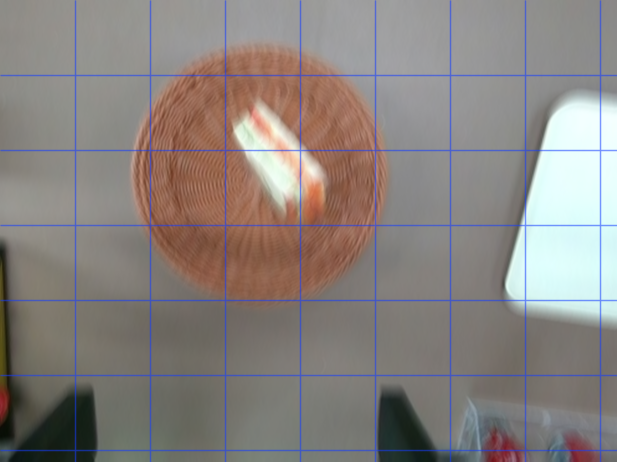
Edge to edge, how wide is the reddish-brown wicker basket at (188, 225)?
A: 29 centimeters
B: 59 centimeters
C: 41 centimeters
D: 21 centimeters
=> A
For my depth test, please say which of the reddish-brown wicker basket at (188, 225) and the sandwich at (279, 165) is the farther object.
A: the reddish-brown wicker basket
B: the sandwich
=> A
